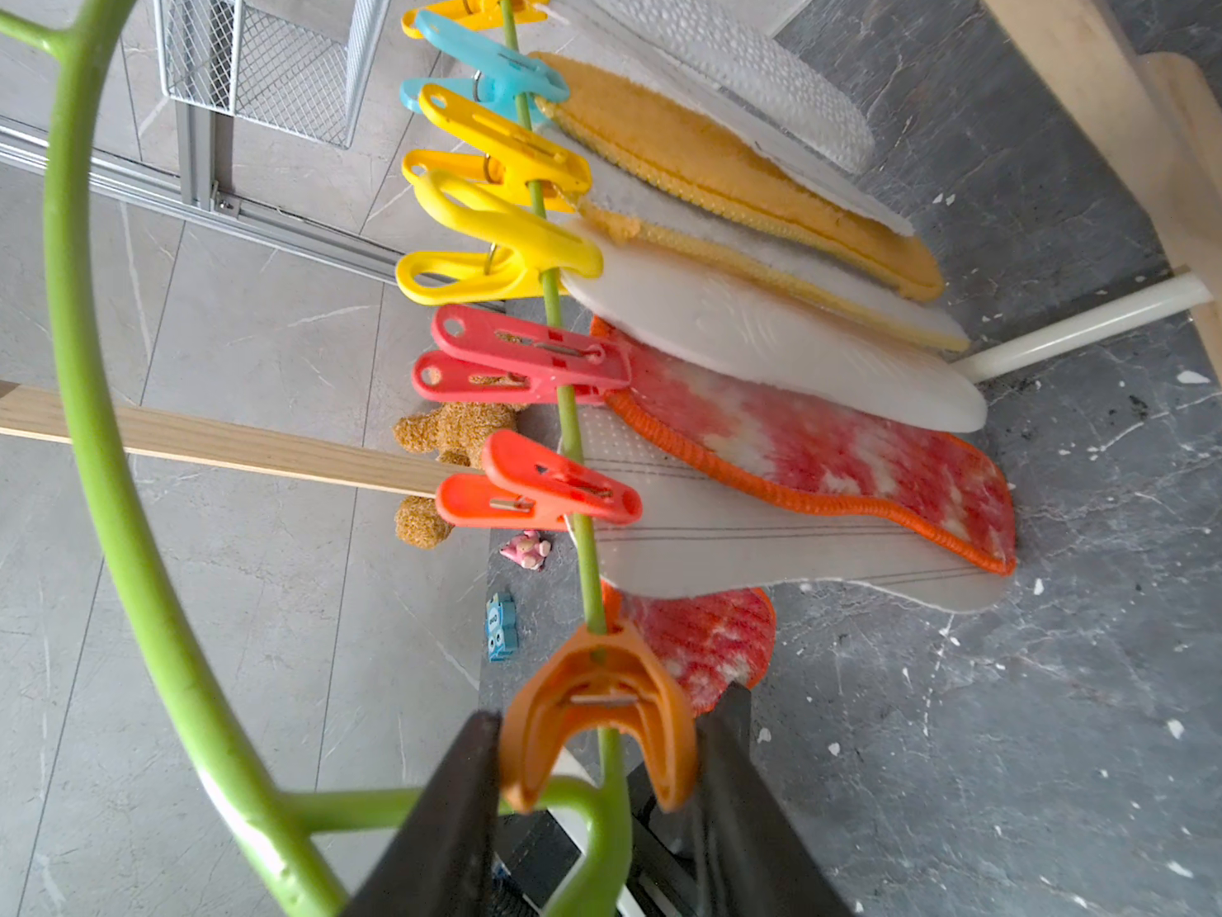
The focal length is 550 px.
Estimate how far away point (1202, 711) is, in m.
0.217
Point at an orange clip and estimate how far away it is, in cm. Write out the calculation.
Position in the image: (606, 684)
Edges: (503, 718), (692, 717)
Span in the image = sqrt((692 - 503)**2 + (718 - 717)**2) = 189 px
Real span ~ 3.0 cm
Distance from the camera = focal length * real span / span in the image = 550 * 3.0 / 189 = 8.7 cm
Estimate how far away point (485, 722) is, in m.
0.089
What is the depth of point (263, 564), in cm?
68.8
